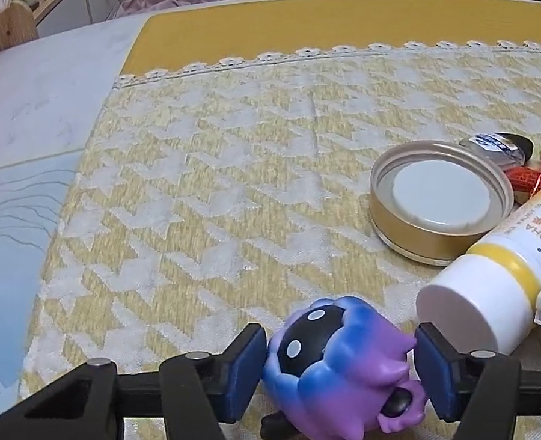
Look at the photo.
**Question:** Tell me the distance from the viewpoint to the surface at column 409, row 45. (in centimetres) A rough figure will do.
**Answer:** It's roughly 40 centimetres from the lens.

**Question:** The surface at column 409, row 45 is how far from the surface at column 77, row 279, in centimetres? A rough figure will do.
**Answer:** 35 centimetres

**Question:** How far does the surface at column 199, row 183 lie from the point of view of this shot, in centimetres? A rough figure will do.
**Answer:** 27 centimetres or so.

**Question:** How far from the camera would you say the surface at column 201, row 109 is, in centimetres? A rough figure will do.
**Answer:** Somewhere near 34 centimetres.

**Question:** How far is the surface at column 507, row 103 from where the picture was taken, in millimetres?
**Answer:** Roughly 317 millimetres.

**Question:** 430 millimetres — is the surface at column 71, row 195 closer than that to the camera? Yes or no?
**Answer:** Yes

